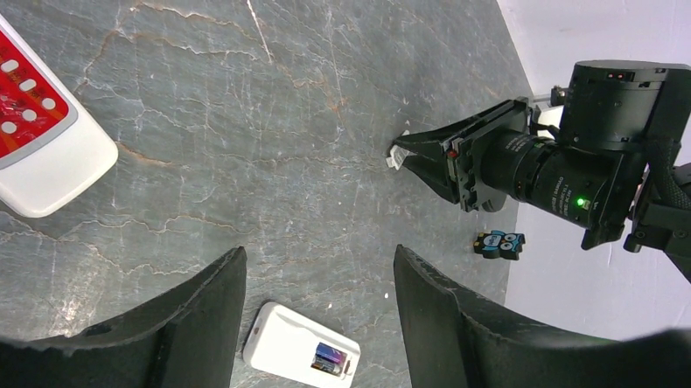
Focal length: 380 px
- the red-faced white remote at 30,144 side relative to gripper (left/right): left
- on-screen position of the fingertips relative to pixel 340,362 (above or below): above
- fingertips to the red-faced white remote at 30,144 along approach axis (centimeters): 5.0
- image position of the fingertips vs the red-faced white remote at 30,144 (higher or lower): lower
